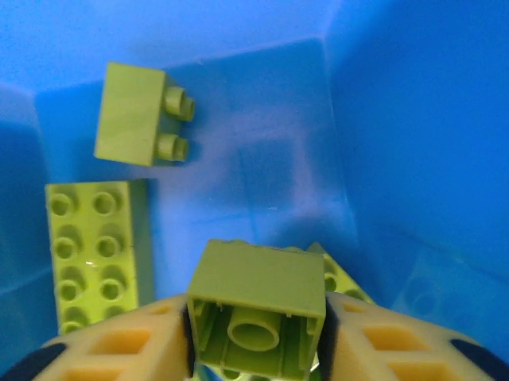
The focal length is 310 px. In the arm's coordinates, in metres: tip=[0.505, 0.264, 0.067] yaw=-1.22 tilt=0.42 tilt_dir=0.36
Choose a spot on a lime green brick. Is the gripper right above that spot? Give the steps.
Lime green brick: pixel (256, 298)
Spot straight below the gripper: (255, 309)
Error right in the image ≈ 0.000 m
Error up in the image ≈ 0.011 m
Image right, in the arm's axes = (cos(yaw), sin(yaw)) = (cos(-1.22), sin(-1.22)) = (0.344, -0.939)
Image up, in the arm's axes = (-sin(yaw), cos(yaw)) = (0.939, 0.344)
Move = error right · image right + error up · image up = 0.000 · (0.344, -0.939) + 0.011 · (0.939, 0.344) = (0.010, 0.004) m
New position = tip + move = (0.505, 0.264) + (0.010, 0.004) = (0.515, 0.268) m
Length of the move = √(0.010² + 0.004²) = 0.011 m
Lined up (within 0.02 m)? 0.011 < 0.02, so yes
